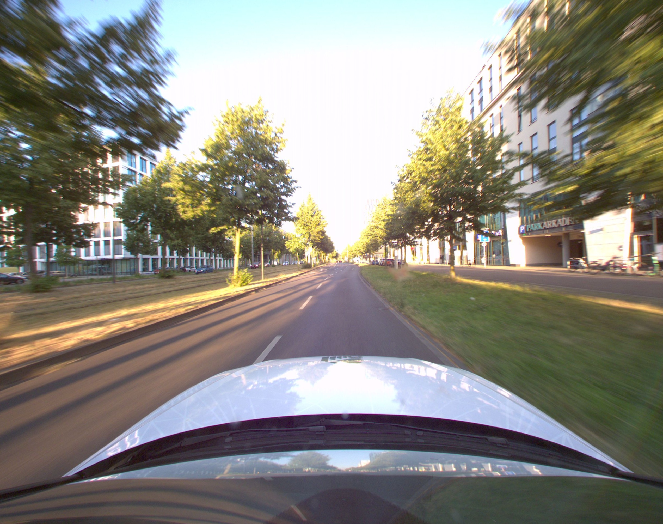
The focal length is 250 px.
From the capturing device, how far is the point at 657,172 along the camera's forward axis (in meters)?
3.29

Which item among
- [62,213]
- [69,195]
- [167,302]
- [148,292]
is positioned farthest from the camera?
[62,213]

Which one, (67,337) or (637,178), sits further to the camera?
(67,337)

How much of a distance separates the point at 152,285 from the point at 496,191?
21848 mm

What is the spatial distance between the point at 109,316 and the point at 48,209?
1675cm

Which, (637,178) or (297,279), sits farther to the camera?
(297,279)

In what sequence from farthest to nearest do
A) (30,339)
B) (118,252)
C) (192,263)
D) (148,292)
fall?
(192,263)
(118,252)
(148,292)
(30,339)

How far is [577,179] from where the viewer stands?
453cm

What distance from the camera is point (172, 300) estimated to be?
958cm

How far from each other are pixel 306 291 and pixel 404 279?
6.46 meters

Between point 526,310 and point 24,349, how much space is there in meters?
9.82

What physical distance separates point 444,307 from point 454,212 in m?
8.18

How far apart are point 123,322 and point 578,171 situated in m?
10.6

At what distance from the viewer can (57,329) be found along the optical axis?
18.3 ft

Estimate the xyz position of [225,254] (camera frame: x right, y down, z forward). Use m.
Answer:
(-23.67, -1.78, 57.11)

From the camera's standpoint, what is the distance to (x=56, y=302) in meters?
10.7

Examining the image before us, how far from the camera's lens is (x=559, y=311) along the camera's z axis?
5754 mm

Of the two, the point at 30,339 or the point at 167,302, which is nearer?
the point at 30,339

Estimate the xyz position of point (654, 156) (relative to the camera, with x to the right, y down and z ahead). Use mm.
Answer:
(4633, -1497, 3471)

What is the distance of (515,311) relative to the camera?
6178 millimetres

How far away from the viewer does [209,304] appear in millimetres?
8655

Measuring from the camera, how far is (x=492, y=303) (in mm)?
6516

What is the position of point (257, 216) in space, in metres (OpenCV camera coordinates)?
(-3.75, -2.30, 13.05)
